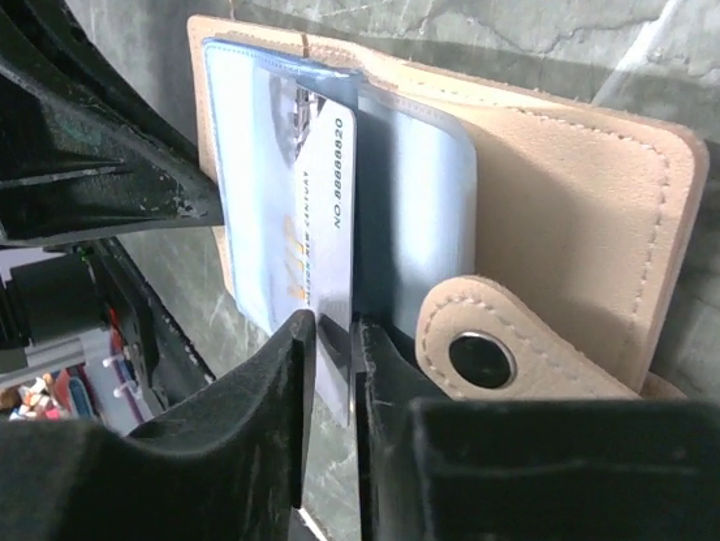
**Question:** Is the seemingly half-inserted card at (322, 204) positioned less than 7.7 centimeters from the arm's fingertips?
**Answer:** Yep.

